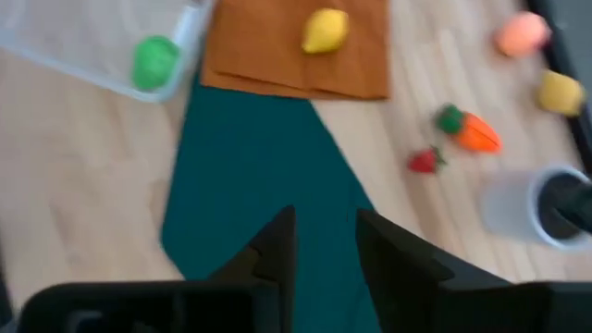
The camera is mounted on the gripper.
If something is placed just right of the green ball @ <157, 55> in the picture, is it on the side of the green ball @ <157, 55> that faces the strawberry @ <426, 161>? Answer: yes
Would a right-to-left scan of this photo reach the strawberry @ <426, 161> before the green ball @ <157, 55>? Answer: yes
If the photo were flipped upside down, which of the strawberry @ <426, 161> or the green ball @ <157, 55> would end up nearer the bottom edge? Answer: the green ball
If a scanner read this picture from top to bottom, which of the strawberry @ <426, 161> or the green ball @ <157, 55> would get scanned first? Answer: the green ball
